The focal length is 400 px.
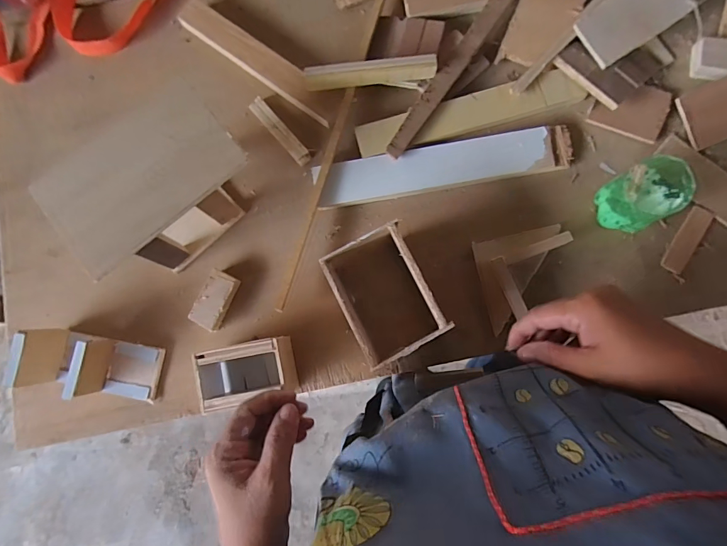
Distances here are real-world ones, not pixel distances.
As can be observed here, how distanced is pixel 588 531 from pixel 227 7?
1.954 feet

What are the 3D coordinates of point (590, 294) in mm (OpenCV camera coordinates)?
(166, 15, 291)

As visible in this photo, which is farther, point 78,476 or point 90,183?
point 78,476

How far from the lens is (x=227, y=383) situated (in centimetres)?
43.2

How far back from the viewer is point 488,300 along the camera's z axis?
422mm

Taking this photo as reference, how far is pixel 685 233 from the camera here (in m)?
0.412

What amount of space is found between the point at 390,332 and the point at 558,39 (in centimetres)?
37.0

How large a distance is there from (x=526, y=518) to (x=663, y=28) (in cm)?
50.9

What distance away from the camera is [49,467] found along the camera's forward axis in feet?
3.937

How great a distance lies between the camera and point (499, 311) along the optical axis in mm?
417

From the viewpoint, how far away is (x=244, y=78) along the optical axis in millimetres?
477

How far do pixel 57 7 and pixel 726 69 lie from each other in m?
0.772

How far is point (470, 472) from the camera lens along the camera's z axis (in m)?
0.244

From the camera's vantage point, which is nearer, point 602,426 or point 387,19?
point 602,426

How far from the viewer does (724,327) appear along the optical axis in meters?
1.119

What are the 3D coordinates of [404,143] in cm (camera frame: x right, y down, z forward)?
(4.4, -13.9, 42.9)

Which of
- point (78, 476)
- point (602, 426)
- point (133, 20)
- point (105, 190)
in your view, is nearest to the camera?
point (602, 426)

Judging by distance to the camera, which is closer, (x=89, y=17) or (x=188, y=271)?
(x=188, y=271)

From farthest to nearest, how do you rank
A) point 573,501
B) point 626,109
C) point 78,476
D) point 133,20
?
point 78,476, point 133,20, point 626,109, point 573,501

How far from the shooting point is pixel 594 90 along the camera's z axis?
0.422 metres

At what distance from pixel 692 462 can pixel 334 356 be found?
0.989ft

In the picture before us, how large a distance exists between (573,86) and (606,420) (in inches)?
14.30

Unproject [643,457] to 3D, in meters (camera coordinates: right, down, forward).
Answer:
(0.143, 0.094, 0.203)
